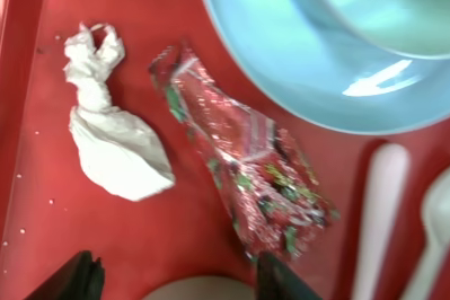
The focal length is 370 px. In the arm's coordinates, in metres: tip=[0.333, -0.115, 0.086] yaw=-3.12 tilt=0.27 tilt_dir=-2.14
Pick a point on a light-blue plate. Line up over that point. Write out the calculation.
Light-blue plate: at (360, 89)
Going straight down, the gripper lands at: (153, 185)
Gap right in the picture ~ 0.109 m
Gap up in the picture ~ 0.038 m
Picture right, in the arm's axes = (cos(yaw), sin(yaw)) = (cos(-3.12), sin(-3.12)) = (-1.000, -0.022)
Picture up, in the arm's axes = (-sin(yaw), cos(yaw)) = (0.022, -1.000)
Move = gap right * picture right + gap up * picture up = 0.109 * (-1.000, -0.022) + 0.038 * (0.022, -1.000) = (-0.108, -0.040) m
Goal = tip + move = (0.333, -0.115) + (-0.108, -0.040) = (0.225, -0.155) m
Length of the move = sqrt((-0.108)**2 + (-0.040)**2) = 0.115 m
Lined up already (within 0.02 m)? 0.115 >= 0.02, so no
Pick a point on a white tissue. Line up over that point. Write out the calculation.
White tissue: at (124, 160)
Going straight down, the gripper lands at: (153, 185)
Gap right in the picture ~ -0.012 m
Gap up in the picture ~ 0.011 m
Picture right, in the arm's axes = (cos(yaw), sin(yaw)) = (cos(-3.12), sin(-3.12)) = (-1.000, -0.022)
Picture up, in the arm's axes = (-sin(yaw), cos(yaw)) = (0.022, -1.000)
Move = gap right * picture right + gap up * picture up = -0.012 * (-1.000, -0.022) + 0.011 * (0.022, -1.000) = (0.012, -0.011) m
Goal = tip + move = (0.333, -0.115) + (0.012, -0.011) = (0.345, -0.126) m
Length of the move = sqrt(0.012**2 + (-0.011)**2) = 0.016 m
Lined up already (within 0.02 m)? 0.016 < 0.02, so yes
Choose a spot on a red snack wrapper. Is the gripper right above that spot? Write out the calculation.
Red snack wrapper: at (282, 212)
Going straight down, the gripper lands at: (153, 185)
Gap right in the picture ~ 0.072 m
Gap up in the picture ~ -0.029 m
Picture right, in the arm's axes = (cos(yaw), sin(yaw)) = (cos(-3.12), sin(-3.12)) = (-1.000, -0.022)
Picture up, in the arm's axes = (-sin(yaw), cos(yaw)) = (0.022, -1.000)
Move = gap right * picture right + gap up * picture up = 0.072 * (-1.000, -0.022) + (-0.029) * (0.022, -1.000) = (-0.073, 0.027) m
Goal = tip + move = (0.333, -0.115) + (-0.073, 0.027) = (0.260, -0.088) m
Length of the move = sqrt((-0.073)**2 + 0.027**2) = 0.078 m
Lined up (within 0.02 m)? 0.078 >= 0.02, so no
